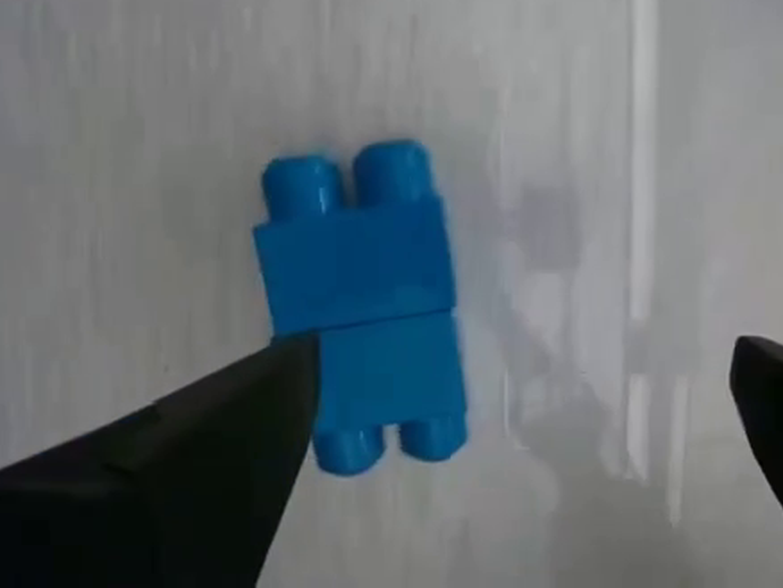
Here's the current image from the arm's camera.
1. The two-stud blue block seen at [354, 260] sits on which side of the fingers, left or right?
left
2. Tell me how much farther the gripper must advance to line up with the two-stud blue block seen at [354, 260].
9.2 centimetres
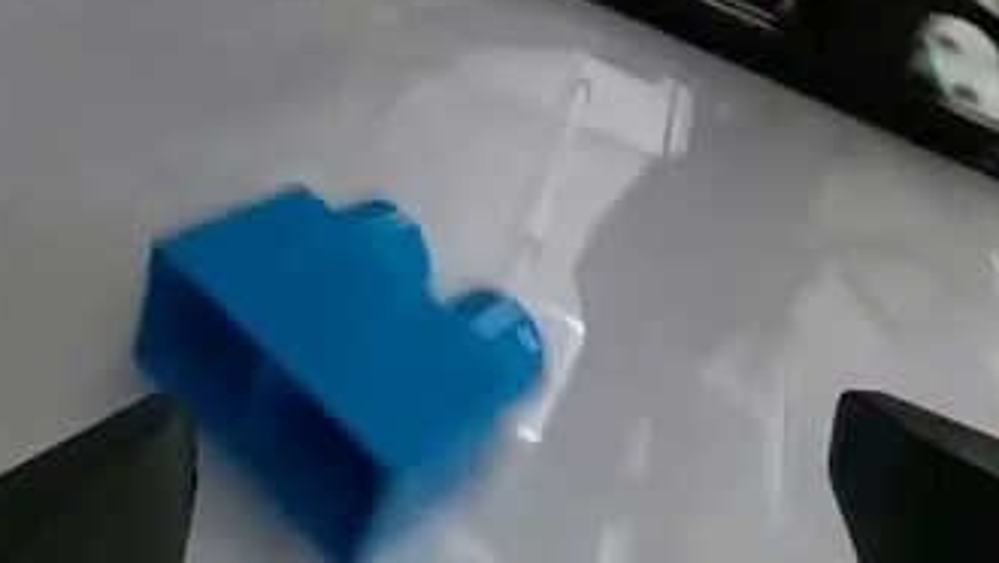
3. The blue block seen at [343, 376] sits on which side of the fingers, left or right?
left
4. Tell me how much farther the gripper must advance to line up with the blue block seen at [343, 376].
6.1 centimetres
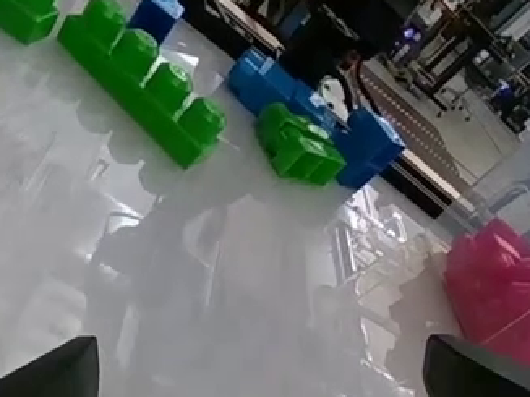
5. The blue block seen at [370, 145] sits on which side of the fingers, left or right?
right
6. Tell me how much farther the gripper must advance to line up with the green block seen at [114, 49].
28.3 centimetres
